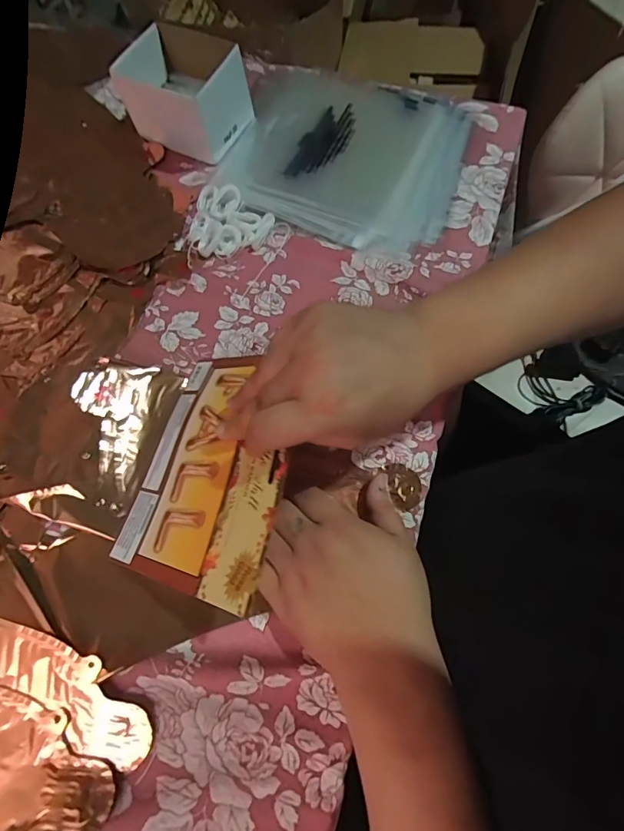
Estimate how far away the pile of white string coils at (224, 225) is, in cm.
48.3
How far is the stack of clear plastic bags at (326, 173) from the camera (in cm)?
51.2
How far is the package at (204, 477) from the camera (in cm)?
34.7
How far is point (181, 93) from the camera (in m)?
0.480
